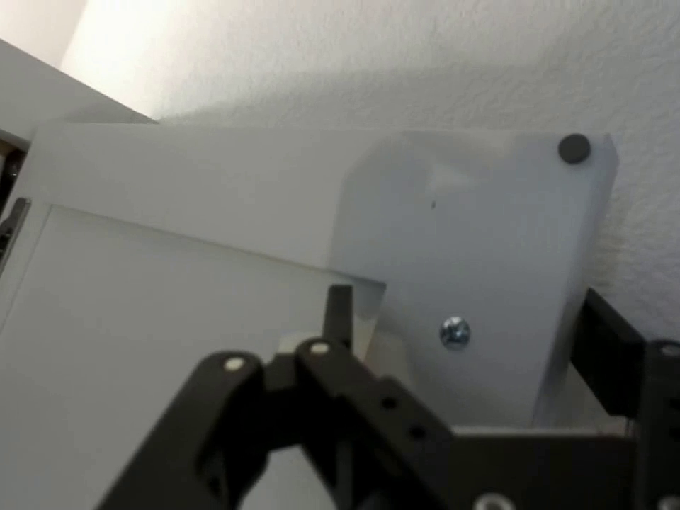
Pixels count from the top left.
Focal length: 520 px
Query: Estimate how far from the lens point 8,357 is.
a) 17.1 centimeters b) 9.5 centimeters c) 55.3 centimeters d) 30.8 centimeters
Result: d
Query: Can you tell if point 199,327 is more than 17 centimeters away from the camera?
a) Yes b) No
Result: a
Query: I want to know how far the wall at 542,71 is from the camera.
a) 101.0 centimeters b) 10.6 centimeters c) 22.5 centimeters d) 47.7 centimeters
Result: c
Query: Out of point 629,269 and point 172,309, which one is the farther away?
a) point 172,309 b) point 629,269
Result: a
Query: What depth does the camera see point 581,94 at?
a) 21.1 centimeters b) 10.9 centimeters
Result: a
Query: In terms of depth, which comes first from the camera: point 672,57 or point 372,57?
a) point 672,57 b) point 372,57
Result: a
Query: What's the spatial distance between the wall at 542,71 and point 8,357?
a) 65.8 centimeters b) 15.9 centimeters c) 7.8 centimeters d) 32.3 centimeters
Result: d
